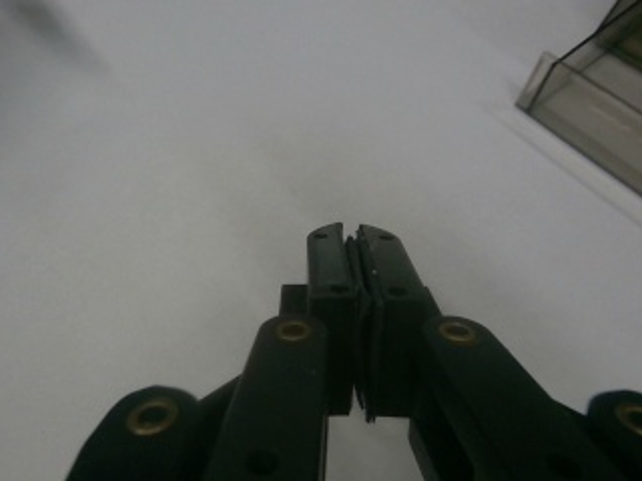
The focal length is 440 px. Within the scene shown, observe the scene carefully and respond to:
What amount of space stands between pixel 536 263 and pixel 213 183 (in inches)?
5.24

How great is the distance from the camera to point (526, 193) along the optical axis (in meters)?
0.18

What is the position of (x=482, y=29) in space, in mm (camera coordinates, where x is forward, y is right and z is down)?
(233, 86, -113)

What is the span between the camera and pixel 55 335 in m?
0.15

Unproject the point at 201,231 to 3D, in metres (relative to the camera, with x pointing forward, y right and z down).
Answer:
(0.173, -0.048, -0.004)

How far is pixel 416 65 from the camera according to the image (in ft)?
0.72

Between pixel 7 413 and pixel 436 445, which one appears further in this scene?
pixel 7 413

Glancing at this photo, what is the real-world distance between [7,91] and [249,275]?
160 millimetres

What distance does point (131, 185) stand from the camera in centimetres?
18.3

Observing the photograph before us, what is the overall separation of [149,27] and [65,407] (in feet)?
0.63

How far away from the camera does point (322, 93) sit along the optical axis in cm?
21.0

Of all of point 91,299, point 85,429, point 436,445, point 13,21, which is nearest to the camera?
point 436,445

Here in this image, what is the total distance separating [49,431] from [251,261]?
8.7 centimetres

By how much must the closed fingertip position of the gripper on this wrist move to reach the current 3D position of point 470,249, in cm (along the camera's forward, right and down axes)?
(5.9, 5.3, -0.3)

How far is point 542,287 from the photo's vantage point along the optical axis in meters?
0.17

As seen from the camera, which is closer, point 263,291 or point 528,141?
point 263,291

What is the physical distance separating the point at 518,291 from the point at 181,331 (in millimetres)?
124

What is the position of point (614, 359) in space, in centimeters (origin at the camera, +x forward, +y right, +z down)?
(15.2, 10.1, 4.1)

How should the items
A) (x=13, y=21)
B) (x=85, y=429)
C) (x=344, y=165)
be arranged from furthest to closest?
(x=13, y=21) → (x=344, y=165) → (x=85, y=429)

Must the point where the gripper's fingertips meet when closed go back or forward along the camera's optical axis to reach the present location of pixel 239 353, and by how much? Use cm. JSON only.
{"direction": "forward", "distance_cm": 3.8}

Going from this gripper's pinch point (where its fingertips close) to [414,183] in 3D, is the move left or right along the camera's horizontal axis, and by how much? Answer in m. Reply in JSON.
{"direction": "right", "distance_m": 0.034}

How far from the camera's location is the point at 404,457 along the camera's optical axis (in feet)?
0.45

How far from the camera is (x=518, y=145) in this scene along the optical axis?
196 mm

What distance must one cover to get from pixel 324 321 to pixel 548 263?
0.414 feet

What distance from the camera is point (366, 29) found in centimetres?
23.2

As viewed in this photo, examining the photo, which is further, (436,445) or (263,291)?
(263,291)

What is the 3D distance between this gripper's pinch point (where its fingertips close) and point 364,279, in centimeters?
2.8
